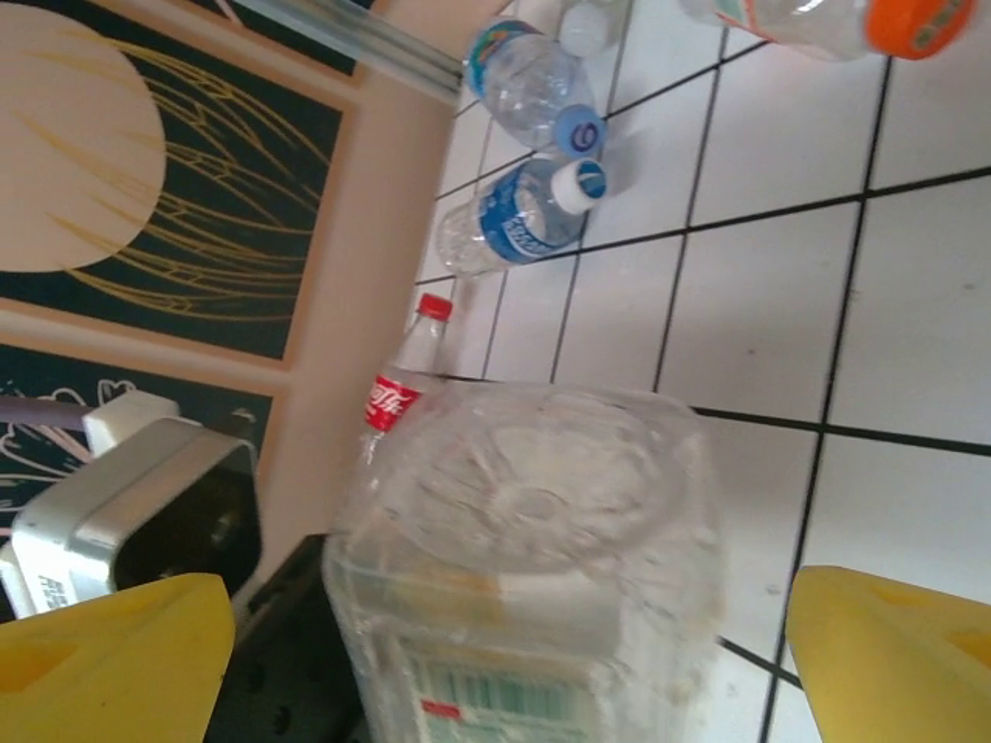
the white cap located at [579, 181] span across = 3.5 centimetres
camera depth of the white cap located at [579, 181] = 37.5 centimetres
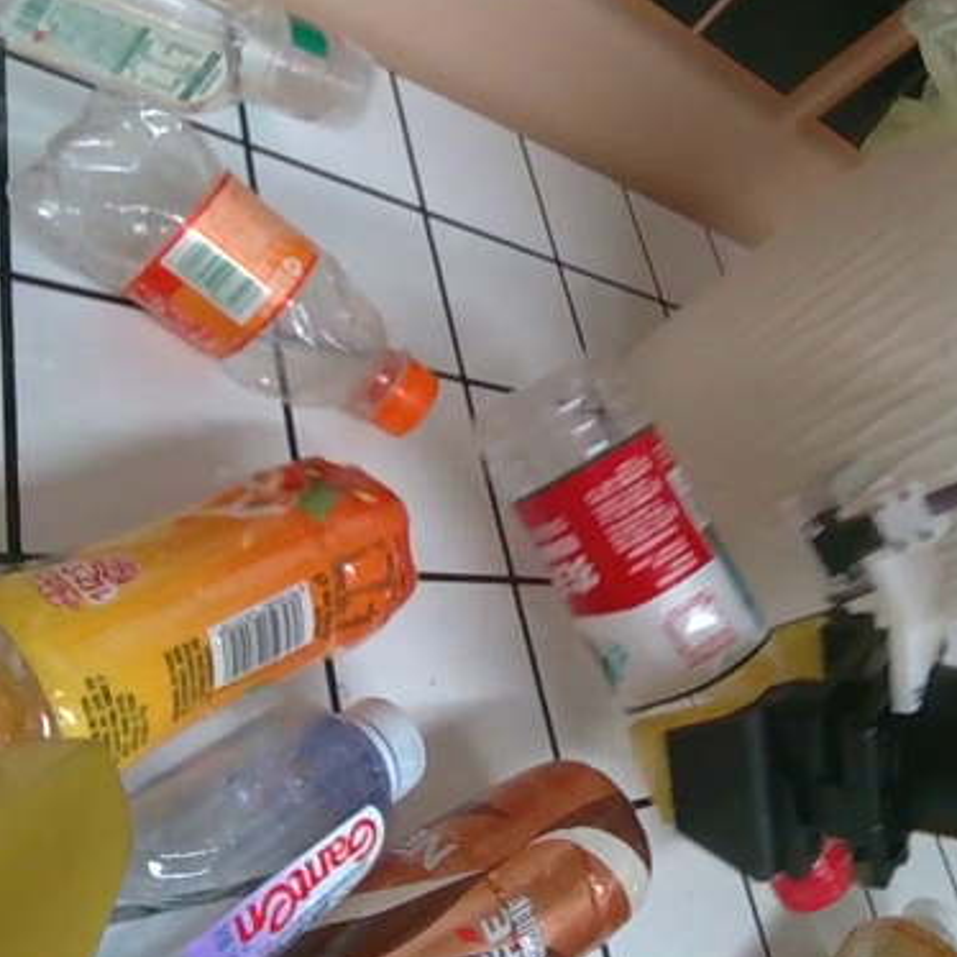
the orange-red label located at [221, 280] span across = 5.3 centimetres
camera depth of the orange-red label located at [221, 280] = 33.4 centimetres
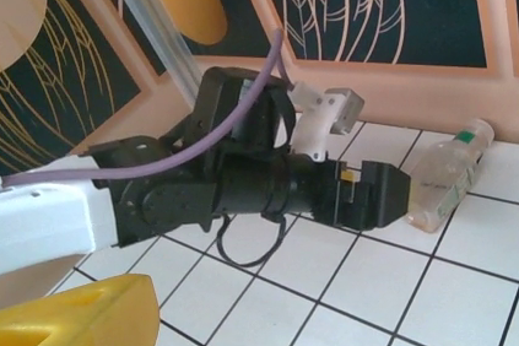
the white-capped bottle located at [443, 176] span across = 7.0 centimetres
camera depth of the white-capped bottle located at [443, 176] = 60.9 centimetres
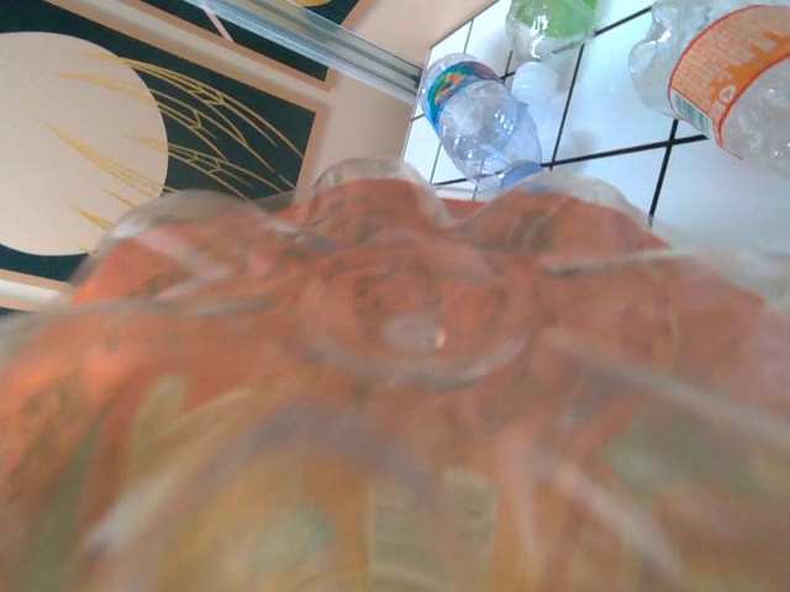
camera depth of the white cap located at [536, 80] = 36.8 centimetres
